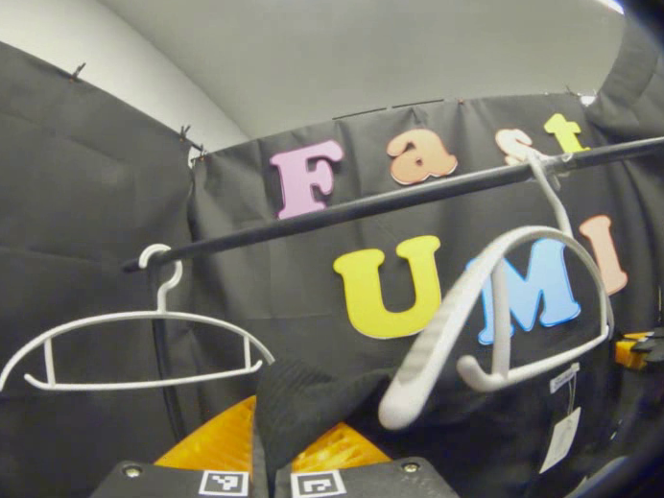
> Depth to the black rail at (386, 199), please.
274 millimetres.
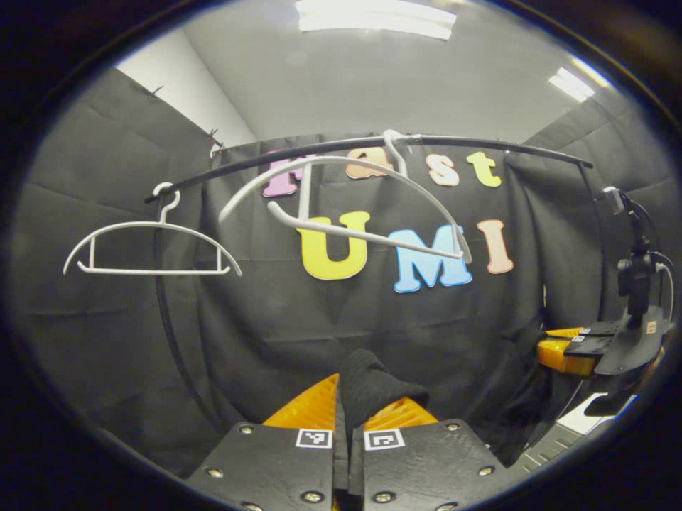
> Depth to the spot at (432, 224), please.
923 millimetres.
